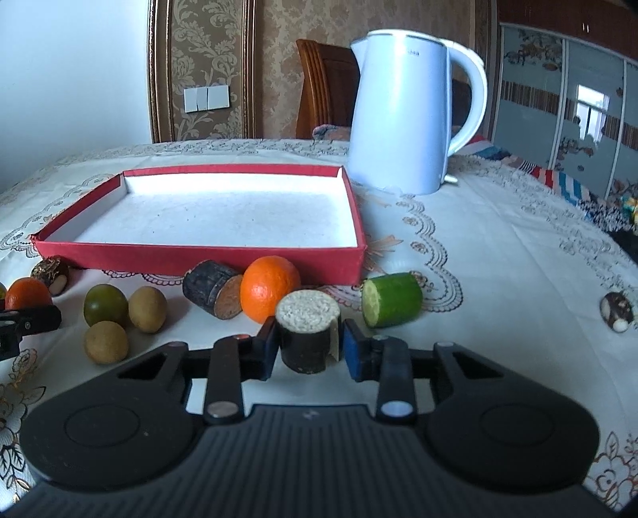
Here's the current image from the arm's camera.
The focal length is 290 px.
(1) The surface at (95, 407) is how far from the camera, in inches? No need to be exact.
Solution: 2
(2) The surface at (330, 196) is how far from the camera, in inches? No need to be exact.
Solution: 14
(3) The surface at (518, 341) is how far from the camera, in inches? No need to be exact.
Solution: 7
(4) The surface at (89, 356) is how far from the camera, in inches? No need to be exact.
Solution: 5
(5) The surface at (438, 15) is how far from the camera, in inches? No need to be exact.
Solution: 60
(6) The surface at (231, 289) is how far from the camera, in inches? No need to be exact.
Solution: 7
